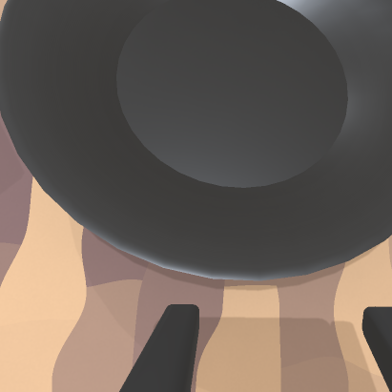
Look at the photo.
how far apart the plate @ (x=230, y=115) and point (x=186, y=57)
In inches, please.
1.0 inches
how far apart point (x=5, y=14) and point (x=258, y=115)
In inches, please.
3.2 inches
how far apart point (x=14, y=152) and point (x=139, y=288)
In inches, please.
2.3 inches
What's the camera depth reading for the plate @ (x=230, y=115) in inches?
5.5 inches
Could you estimate how far point (x=357, y=93) is from the camera in inches?
5.7 inches
What's the range from the camera to point (x=139, y=288) in inches?
4.9 inches
In this photo, does point (x=258, y=115) lie less than 2.7 inches from the point the shot was taken from? (Y/N)
N
Say the depth of point (x=5, y=14). In inches, please.
5.2 inches
